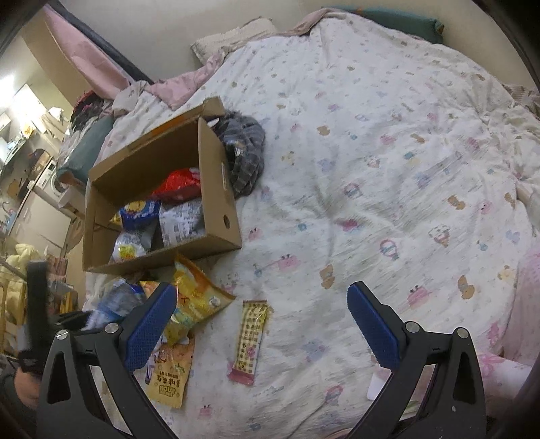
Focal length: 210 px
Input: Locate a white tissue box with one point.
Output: not visible
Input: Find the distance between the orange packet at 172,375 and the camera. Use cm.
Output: 19.4
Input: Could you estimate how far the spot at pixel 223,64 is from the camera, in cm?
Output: 71.2
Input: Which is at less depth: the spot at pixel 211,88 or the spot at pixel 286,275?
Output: spot at pixel 286,275
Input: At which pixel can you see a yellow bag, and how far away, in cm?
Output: 196,297, 21.9 cm
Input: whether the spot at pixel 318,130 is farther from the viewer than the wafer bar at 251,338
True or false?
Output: true
